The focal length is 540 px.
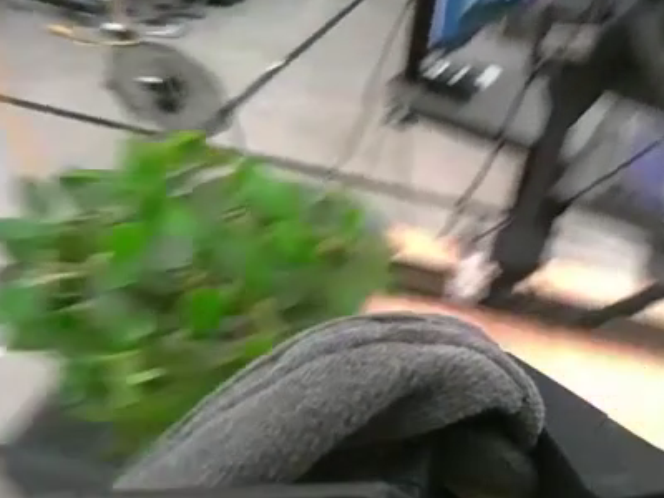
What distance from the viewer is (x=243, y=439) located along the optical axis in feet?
0.23

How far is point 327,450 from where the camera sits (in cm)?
6.8

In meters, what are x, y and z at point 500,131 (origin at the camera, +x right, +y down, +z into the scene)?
(0.350, -0.243, 1.088)

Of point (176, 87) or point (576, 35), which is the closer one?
point (576, 35)

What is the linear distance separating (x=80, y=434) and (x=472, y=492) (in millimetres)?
1022

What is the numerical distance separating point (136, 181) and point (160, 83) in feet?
7.96

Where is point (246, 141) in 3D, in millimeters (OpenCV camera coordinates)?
(-443, -571, 3005)

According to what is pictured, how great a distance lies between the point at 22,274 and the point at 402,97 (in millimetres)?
1010

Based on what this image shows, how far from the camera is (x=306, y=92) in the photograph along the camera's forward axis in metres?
3.58

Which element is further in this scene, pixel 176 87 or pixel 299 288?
pixel 176 87

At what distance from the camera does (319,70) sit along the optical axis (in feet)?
12.74

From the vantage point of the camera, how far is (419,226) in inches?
98.06

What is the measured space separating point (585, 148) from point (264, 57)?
3.12 metres

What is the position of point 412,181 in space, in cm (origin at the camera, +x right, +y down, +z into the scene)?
(42.7, -35.0, 279.7)

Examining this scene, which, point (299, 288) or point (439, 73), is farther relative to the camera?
point (439, 73)

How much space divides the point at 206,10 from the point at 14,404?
380.5 cm

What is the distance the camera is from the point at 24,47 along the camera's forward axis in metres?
3.72

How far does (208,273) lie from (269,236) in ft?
0.14

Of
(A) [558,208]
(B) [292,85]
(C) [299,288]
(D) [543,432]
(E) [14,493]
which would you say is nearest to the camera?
(D) [543,432]

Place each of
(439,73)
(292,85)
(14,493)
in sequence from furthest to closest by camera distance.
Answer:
1. (292,85)
2. (439,73)
3. (14,493)

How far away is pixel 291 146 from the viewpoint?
118.55 inches

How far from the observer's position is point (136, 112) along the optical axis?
8.786ft

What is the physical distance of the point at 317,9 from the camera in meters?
5.03
